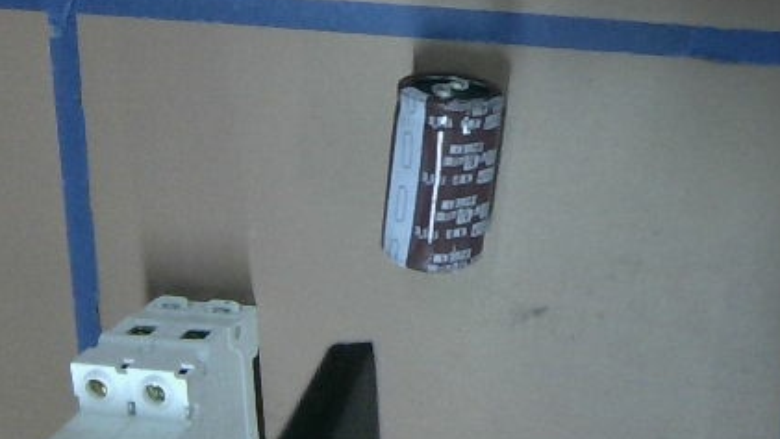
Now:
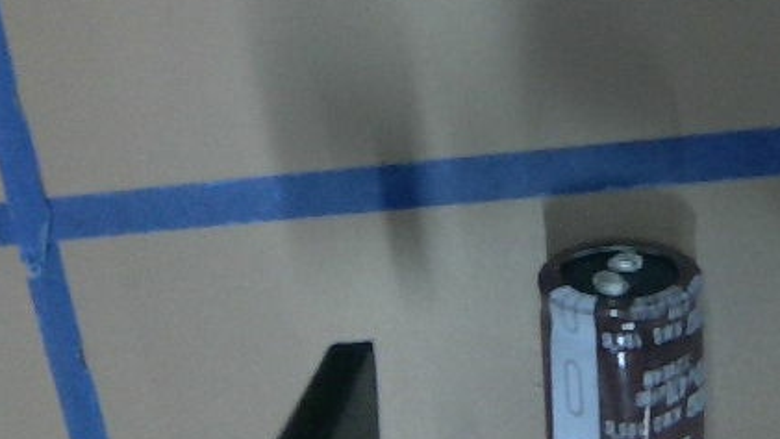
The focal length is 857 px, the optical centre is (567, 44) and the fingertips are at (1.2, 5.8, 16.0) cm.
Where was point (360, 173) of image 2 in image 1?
[294, 1]
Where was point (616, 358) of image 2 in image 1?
[436, 134]
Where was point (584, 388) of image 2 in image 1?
[413, 150]
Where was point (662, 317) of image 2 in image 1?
[468, 112]
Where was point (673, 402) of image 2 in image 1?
[468, 169]
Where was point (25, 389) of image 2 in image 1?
[33, 117]
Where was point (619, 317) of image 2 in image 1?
[442, 108]
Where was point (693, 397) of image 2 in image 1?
[483, 171]
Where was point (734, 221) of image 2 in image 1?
[537, 75]
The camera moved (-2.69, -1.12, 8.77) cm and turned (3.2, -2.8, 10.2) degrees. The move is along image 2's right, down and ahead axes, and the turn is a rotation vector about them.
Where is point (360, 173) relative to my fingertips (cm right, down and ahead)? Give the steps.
In image 1: (294, 1)
Lens distortion: small
Corrected for the turn = (294, 1) rotated by (-3.2, 2.8, -10.2) degrees = (340, 94)
Disparity in y = 94 - 173 = -79 px
Pixels from centre = 94 - 44 = 50 px
Depth = (focal length * move down - pixels from centre * move ahead) / disparity = (857 * (-1.12) - 50 * 8.77) / (-79) = (-959.84 - 438.5) / (-79) = -1398.34 / (-79) = 17.7 cm
Right of the camera = (x - centre x) * depth / focal length = (360 - 567) * 17.7 / 857 = -4.3 cm
Down from the camera = (y - centre y) * depth / focal length = (173 - 44) * 17.7 / 857 = 2.7 cm
From the fingertips = (right, down, depth) - fingertips = (-4.3, 2.7, 17.7) - (1.2, 5.8, 16.0) = (-5.5, -3.1, 1.7) cm
Between the fingers? no
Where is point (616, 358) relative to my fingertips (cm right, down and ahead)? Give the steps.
In image 1: (436, 134)
Lens distortion: small
Corrected for the turn = (436, 134) rotated by (-3.2, 2.8, -10.2) degrees = (500, 200)
Disparity in y = 200 - 358 = -158 px
Pixels from centre = 200 - 44 = 156 px
Depth = (focal length * move down - pixels from centre * move ahead) / disparity = (857 * (-1.12) - 156 * 8.77) / (-158) = (-959.84 - 1368.12) / (-158) = -2327.96 / (-158) = 14.7 cm
Right of the camera = (x - centre x) * depth / focal length = (616 - 567) * 14.7 / 857 = 0.8 cm
Down from the camera = (y - centre y) * depth / focal length = (358 - 44) * 14.7 / 857 = 5.4 cm
From the fingertips = (right, down, depth) - fingertips = (0.8, 5.4, 14.7) - (1.2, 5.8, 16.0) = (-0.4, -0.4, -1.3) cm
Between the fingers? yes
